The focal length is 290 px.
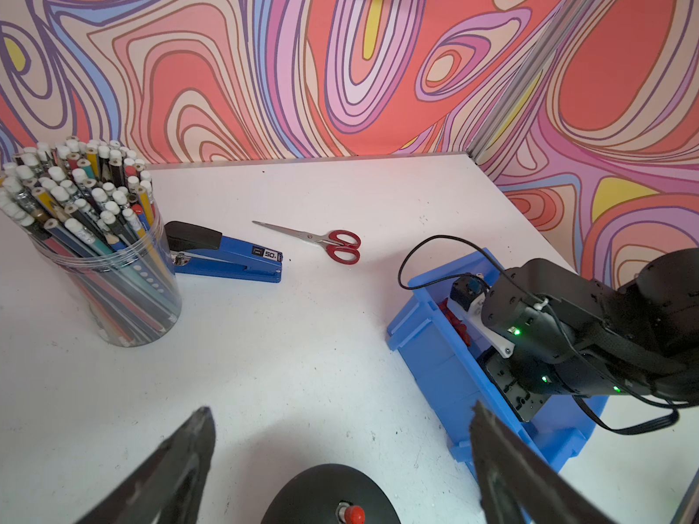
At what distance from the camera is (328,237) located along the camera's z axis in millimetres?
495

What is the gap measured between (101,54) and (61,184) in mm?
299

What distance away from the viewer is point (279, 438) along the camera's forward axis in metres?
0.309

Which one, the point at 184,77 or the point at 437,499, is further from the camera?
the point at 184,77

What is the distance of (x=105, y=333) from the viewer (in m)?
0.293

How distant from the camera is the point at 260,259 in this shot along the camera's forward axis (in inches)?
14.99

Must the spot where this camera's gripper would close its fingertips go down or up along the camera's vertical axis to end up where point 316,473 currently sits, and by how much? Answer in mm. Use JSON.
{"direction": "down", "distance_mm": 112}

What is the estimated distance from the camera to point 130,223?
8.13 inches

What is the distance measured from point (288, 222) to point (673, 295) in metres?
0.438

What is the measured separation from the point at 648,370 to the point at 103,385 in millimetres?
477

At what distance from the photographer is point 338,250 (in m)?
0.486

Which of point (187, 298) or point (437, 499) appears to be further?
point (187, 298)

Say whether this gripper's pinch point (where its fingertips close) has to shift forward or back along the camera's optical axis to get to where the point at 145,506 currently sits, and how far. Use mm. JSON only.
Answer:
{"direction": "back", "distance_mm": 31}

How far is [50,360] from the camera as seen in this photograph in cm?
28.2

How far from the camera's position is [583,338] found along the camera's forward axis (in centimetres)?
24.0

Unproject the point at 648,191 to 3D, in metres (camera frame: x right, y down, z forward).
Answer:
(0.597, -0.132, 0.605)

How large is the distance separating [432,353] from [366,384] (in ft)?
0.295

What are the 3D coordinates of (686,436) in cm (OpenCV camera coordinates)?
(53.4, 26.0, 48.9)

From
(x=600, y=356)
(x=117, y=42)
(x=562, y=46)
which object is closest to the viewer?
(x=600, y=356)

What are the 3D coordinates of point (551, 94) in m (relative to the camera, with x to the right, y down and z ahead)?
(0.482, -0.375, 0.713)

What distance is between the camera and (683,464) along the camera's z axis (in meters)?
0.456

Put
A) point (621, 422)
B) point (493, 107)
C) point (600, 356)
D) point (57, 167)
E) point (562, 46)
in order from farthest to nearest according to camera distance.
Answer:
1. point (493, 107)
2. point (562, 46)
3. point (621, 422)
4. point (600, 356)
5. point (57, 167)

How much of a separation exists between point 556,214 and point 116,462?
92.2 centimetres

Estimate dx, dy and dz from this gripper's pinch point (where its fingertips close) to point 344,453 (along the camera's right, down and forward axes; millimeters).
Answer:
(-3, 145, 224)

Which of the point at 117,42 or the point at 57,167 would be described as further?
the point at 117,42

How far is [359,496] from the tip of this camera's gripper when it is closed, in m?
0.170

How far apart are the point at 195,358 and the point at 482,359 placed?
1.066ft
